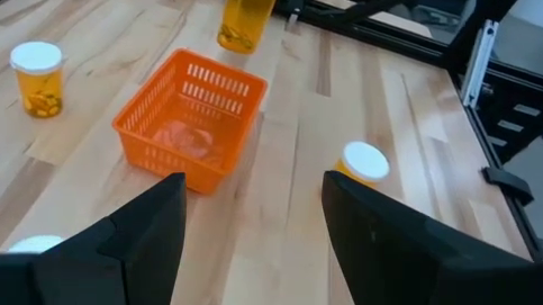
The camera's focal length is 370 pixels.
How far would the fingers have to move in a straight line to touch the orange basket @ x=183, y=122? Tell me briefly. That's about 316 millimetres.
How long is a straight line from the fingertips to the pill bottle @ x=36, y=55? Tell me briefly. The gap is 313 millimetres.
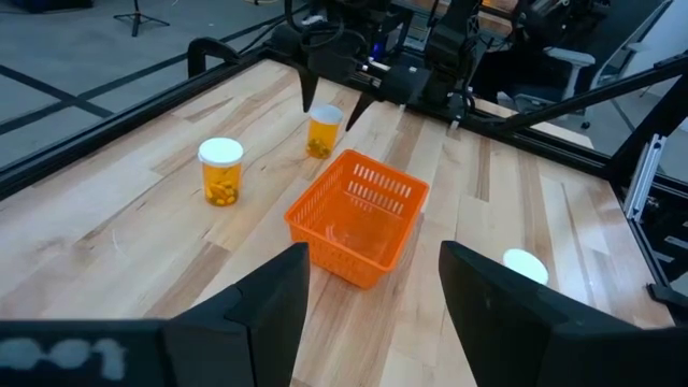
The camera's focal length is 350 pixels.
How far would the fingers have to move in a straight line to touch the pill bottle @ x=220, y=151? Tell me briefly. That's about 301 millimetres.
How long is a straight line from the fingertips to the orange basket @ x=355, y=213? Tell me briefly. The gap is 326 millimetres.
